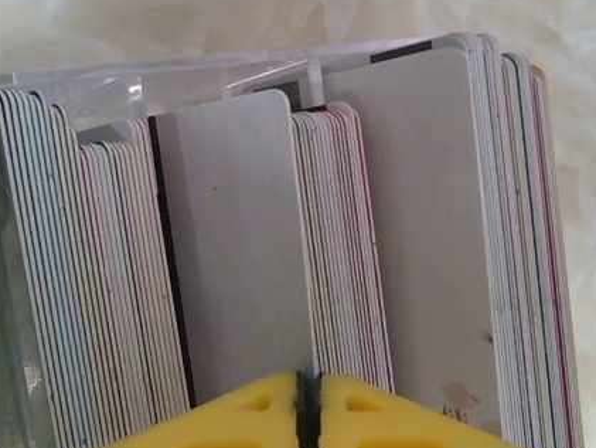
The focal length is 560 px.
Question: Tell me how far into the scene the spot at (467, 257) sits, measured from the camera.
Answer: 10.1 cm

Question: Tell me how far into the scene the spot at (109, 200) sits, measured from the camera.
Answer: 9.5 cm

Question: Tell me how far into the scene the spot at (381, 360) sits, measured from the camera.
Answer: 10.8 cm

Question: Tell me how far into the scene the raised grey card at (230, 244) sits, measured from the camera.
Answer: 10.4 cm

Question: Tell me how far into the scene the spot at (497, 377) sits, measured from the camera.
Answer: 10.2 cm

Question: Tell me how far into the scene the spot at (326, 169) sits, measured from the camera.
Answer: 9.9 cm

